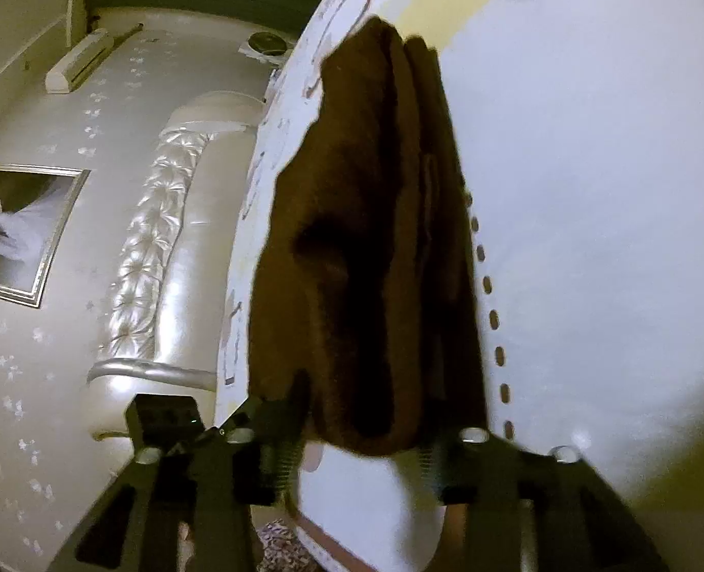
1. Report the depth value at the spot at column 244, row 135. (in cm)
140 centimetres.
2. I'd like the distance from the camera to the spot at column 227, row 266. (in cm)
116 centimetres.
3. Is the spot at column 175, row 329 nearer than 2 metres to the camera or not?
Yes.
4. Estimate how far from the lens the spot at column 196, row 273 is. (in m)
1.14 metres.
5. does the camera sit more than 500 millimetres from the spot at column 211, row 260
Yes.
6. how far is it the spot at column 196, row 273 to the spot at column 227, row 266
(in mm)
135 millimetres.
